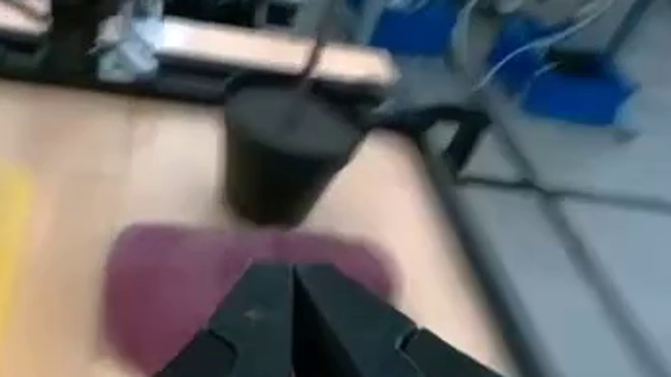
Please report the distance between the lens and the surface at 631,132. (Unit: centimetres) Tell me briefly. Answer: Approximately 283.0 cm.
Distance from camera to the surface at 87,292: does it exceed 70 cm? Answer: Nope.
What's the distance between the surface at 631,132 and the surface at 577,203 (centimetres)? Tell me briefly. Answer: About 71.7 cm.
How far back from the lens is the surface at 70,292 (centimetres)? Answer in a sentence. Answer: It's about 42.1 cm away.
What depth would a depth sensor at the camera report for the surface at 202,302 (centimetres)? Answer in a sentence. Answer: I'd say 39.8 cm.
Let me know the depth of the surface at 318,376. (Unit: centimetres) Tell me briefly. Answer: Maybe 8.1 cm.
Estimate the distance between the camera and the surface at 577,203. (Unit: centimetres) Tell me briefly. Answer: 231.1 cm from the camera.
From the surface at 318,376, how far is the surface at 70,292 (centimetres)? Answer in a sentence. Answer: The distance is about 39.1 cm.
